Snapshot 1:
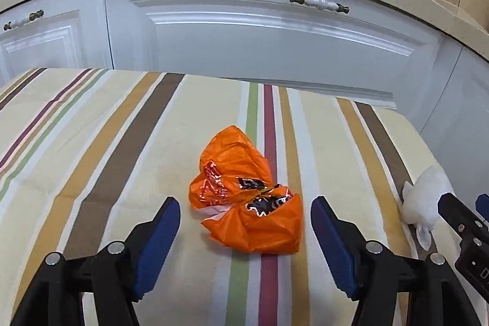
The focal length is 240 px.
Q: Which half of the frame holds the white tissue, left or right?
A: right
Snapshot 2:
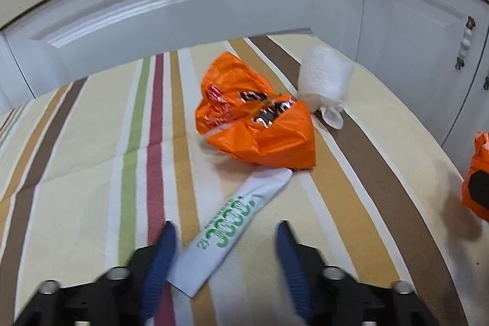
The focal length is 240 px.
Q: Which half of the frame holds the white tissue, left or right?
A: right
